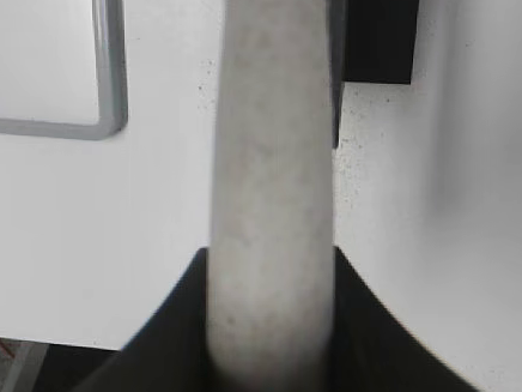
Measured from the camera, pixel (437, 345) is 31.4cm away.
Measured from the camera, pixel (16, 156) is 30.9cm away.
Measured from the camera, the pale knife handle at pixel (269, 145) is 8.7cm away.
